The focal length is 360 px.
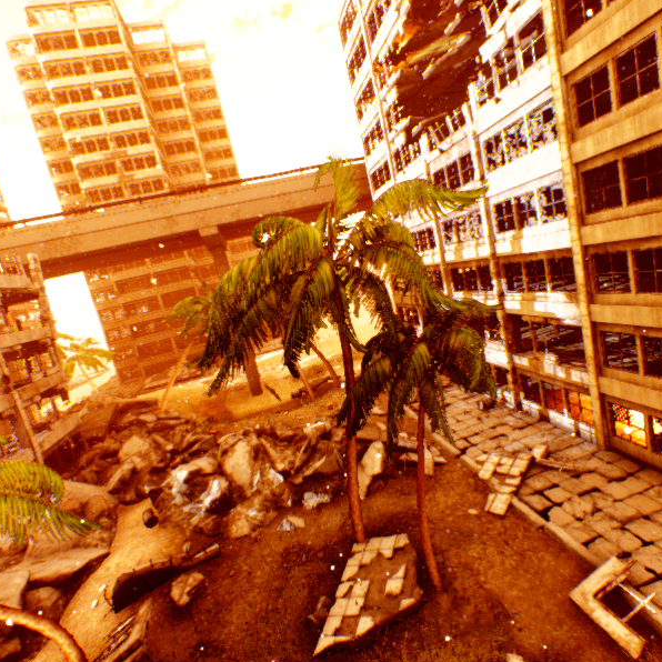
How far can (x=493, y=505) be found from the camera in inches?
529

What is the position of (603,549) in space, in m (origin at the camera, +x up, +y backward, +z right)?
(-6.58, -10.84, 8.22)

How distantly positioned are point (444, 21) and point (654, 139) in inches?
765

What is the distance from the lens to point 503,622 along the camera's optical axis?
9509mm

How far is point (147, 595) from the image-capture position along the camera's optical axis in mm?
12353

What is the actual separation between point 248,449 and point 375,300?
13.0 meters

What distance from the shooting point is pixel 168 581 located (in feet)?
41.9

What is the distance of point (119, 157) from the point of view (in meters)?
45.1

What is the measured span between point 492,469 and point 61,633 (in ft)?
51.8

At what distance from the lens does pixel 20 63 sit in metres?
45.9

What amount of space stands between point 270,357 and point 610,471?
40.1 meters

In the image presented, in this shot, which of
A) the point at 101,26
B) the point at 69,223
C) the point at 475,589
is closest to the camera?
the point at 475,589

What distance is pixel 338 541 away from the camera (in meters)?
13.4

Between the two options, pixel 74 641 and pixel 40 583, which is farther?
pixel 40 583

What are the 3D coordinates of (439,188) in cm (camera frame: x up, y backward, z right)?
(321, -801, 243)

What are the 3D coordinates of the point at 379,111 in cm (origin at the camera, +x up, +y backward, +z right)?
(1636, -2645, 359)

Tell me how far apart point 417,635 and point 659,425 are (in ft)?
45.6

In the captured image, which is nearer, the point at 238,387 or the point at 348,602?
the point at 348,602

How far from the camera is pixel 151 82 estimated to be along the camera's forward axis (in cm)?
5136

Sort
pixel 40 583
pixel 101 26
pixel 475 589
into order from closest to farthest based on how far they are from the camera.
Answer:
1. pixel 475 589
2. pixel 40 583
3. pixel 101 26

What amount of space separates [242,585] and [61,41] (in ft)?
207

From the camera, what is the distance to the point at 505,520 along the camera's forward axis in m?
12.8

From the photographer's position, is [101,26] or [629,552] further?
[101,26]
